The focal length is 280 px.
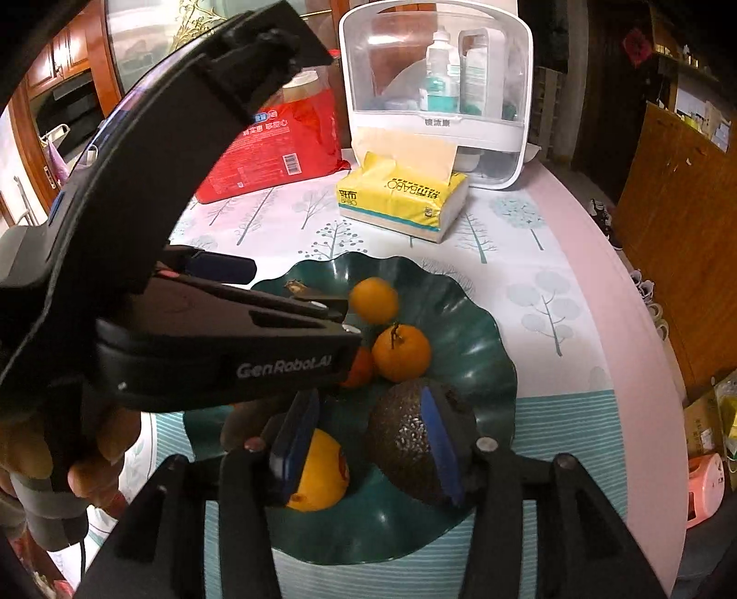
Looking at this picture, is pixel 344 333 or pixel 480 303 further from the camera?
pixel 480 303

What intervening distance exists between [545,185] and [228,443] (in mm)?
541

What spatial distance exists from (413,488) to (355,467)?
0.050 metres

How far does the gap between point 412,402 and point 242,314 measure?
0.096m

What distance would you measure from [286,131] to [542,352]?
425 millimetres

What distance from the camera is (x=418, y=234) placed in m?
0.291

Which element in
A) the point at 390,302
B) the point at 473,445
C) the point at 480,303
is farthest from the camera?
the point at 480,303

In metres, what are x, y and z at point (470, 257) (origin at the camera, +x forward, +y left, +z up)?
(0.273, -0.103, 0.061)

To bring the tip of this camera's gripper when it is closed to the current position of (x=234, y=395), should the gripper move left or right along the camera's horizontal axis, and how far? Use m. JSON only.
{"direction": "left", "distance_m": 0.034}

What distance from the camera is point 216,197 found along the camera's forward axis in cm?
41.9

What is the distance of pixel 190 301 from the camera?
61 mm

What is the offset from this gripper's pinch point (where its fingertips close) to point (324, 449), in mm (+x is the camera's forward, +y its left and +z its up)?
(4, 25, -32)

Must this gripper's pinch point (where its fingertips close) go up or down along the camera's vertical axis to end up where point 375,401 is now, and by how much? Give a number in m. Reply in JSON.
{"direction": "down", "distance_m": 0.021}

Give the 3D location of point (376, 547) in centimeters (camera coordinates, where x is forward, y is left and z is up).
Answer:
(11.6, -0.4, -12.6)

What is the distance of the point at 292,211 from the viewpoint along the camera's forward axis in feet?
1.188

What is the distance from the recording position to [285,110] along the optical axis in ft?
1.012

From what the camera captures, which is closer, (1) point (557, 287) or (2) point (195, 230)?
(1) point (557, 287)

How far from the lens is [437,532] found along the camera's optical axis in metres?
0.116

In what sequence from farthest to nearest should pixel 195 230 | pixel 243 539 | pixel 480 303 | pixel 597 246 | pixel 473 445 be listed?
pixel 195 230
pixel 597 246
pixel 480 303
pixel 473 445
pixel 243 539

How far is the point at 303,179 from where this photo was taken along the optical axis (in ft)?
1.379

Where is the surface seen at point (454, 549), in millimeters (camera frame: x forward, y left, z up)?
(124, -53, -145)

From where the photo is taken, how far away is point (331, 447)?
0.137 meters

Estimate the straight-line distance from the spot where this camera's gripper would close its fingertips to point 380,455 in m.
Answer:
0.034

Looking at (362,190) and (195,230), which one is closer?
(362,190)

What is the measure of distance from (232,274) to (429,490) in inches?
6.74

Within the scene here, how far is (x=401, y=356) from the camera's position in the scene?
0.568ft

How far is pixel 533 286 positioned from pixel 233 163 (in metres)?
0.455
